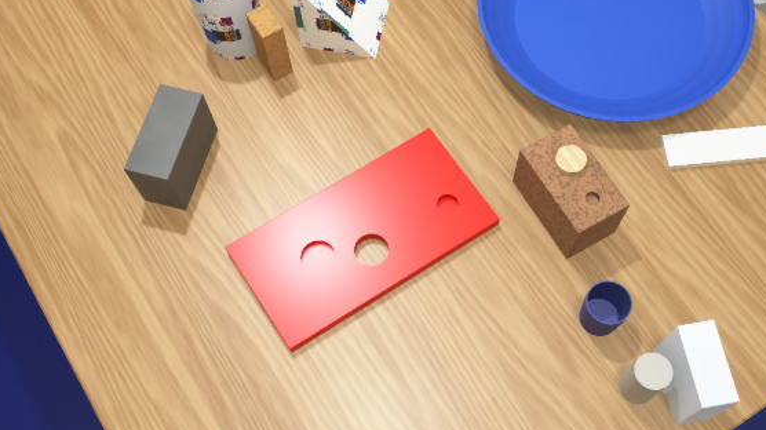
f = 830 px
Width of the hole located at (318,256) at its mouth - 2.9cm
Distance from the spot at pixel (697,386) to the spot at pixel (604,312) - 11.2cm
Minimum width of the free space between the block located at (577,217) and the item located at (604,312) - 3.9cm
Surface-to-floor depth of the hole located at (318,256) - 0.6cm
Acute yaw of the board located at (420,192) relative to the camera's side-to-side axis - 33 deg
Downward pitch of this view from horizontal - 65 deg
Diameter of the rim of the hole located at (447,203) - 1.9cm
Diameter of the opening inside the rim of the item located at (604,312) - 3.4cm
